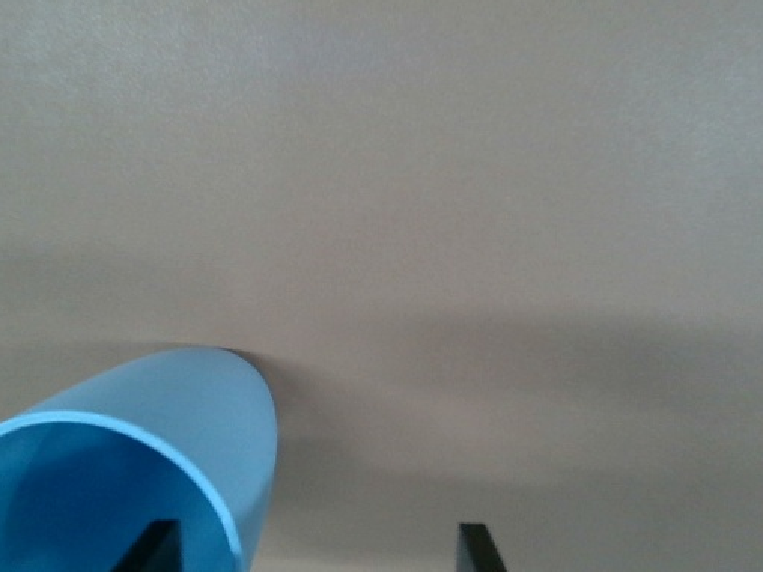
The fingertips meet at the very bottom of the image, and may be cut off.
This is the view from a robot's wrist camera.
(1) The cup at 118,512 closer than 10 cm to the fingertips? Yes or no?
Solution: Yes
